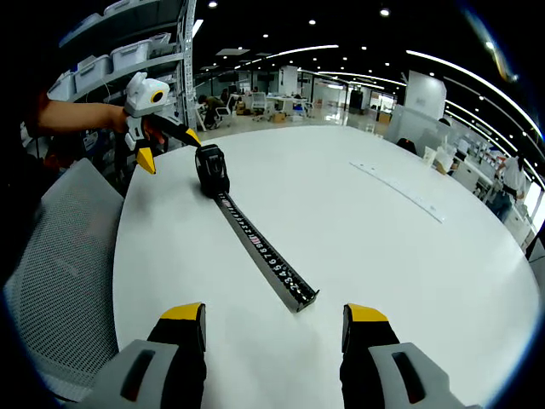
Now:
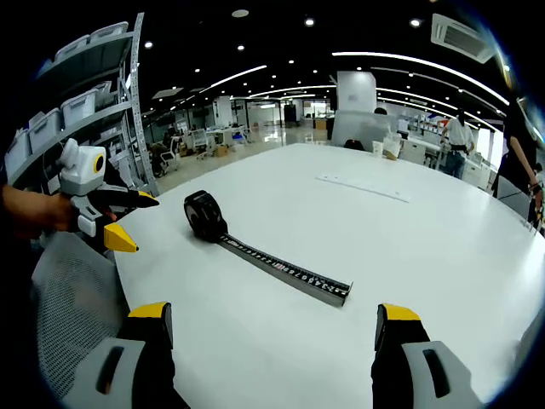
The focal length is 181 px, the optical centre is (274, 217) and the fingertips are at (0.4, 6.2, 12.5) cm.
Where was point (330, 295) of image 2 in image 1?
[289, 294]
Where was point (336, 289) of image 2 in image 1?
[299, 290]
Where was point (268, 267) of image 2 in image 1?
[245, 237]
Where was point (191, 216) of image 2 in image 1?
[197, 166]
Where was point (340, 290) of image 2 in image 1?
[302, 293]
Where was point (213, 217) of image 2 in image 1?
[215, 172]
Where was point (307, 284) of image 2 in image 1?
[272, 270]
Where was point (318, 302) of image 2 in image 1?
[276, 297]
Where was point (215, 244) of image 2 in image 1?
[211, 200]
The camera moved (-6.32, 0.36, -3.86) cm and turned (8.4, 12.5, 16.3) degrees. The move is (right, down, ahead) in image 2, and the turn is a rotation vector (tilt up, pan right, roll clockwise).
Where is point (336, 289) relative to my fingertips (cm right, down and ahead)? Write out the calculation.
Match in image 1: (299, 290)
Lens distortion: too large to triangulate
Depth ≈ 19.7 cm
Right of the camera ≈ 7.5 cm
Down from the camera ≈ 8.6 cm
Offset = (right, down, depth) - fingertips = (7.5, 8.6, 19.7) - (0.4, 6.2, 12.5) = (7.1, 2.4, 7.2) cm
Between the fingers? no
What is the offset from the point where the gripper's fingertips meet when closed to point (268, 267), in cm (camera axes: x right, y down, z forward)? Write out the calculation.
Match in image 1: (245, 237)
Lens distortion: small
Without the rotation = (245, 237) rotated by (-8.4, -12.5, -16.3) degrees = (213, 280)
Parallax in x = 213 - 268 = -55 px
Pixels from centre = 213 - 274 = -61 px
Depth = (focal length * move right - pixels from centre * move ahead) / parallax = (181 * (-6.32) - (-61) * (-3.86)) / (-55) = (-1143.92 - 235.46) / (-55) = -1379.38 / (-55) = 25.1 cm
Right of the camera = (x - centre x) * depth / focal length = (268 - 274) * 25.1 / 181 = -0.8 cm
Down from the camera = (y - centre y) * depth / focal length = (267 - 217) * 25.1 / 181 = 6.9 cm
Offset = (right, down, depth) - fingertips = (-0.8, 6.9, 25.1) - (0.4, 6.2, 12.5) = (-1.2, 0.7, 12.6) cm
Between the fingers? no
